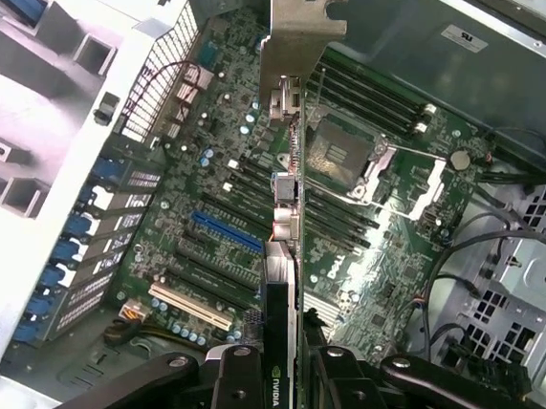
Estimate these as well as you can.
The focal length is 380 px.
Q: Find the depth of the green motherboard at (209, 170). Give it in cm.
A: 36.9 centimetres
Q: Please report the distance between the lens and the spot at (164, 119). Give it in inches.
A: 13.8 inches
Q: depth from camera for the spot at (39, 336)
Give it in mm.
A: 258 millimetres
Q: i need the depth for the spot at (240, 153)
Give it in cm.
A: 37.1 centimetres
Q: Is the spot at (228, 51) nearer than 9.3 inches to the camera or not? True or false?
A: false
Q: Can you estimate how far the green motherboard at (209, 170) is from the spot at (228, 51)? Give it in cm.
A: 11.9 centimetres
